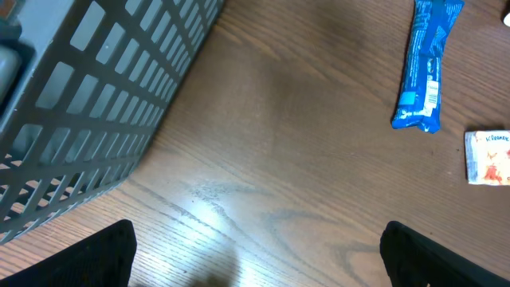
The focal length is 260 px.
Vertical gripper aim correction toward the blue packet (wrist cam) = Up.
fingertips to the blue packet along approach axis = 13.0 inches.
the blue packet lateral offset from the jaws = Right by 9.8 inches.
